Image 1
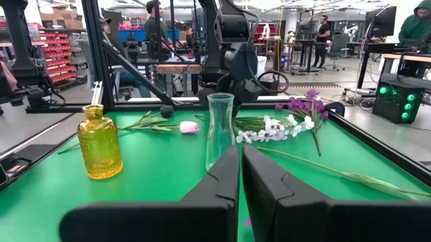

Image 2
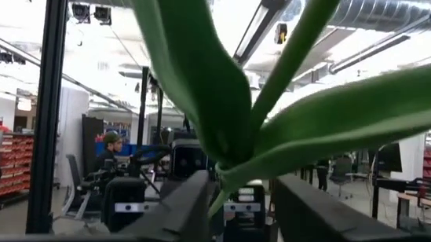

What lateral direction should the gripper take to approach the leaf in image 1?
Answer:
right
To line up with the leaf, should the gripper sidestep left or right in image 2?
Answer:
right
